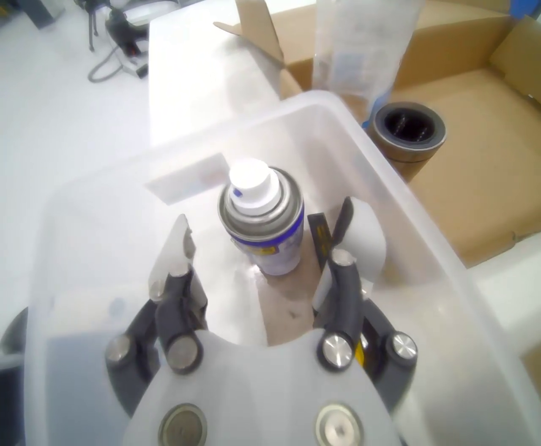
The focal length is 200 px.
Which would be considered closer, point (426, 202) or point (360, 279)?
point (360, 279)

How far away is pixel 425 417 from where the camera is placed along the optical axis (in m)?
0.121

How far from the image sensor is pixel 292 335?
0.155 meters

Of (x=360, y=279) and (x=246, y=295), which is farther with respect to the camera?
(x=246, y=295)

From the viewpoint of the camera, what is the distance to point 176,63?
359 mm

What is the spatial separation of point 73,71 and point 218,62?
2.932 meters

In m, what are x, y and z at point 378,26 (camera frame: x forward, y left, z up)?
(0.103, -0.063, 0.105)

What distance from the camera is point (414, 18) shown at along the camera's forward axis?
104mm

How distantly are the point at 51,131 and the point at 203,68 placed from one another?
2.196 m

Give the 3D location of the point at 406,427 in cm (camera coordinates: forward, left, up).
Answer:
(12.0, -9.6, -14.1)

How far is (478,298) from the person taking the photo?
0.225ft

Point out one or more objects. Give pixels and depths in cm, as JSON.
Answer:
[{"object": "sleeve", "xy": [407, 131], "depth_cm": 14.9}, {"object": "bin", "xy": [380, 168], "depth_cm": 9.8}, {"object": "upright blue-and-white spray can", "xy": [271, 250], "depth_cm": 10.4}, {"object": "bottle", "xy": [359, 42], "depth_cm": 11.2}]

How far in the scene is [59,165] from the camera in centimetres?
141.5

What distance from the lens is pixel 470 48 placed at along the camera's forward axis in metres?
0.220

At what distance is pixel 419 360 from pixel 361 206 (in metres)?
0.139

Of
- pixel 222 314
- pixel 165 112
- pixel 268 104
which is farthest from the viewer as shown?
pixel 165 112

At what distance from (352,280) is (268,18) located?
24.2cm

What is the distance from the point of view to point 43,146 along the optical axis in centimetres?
154.9
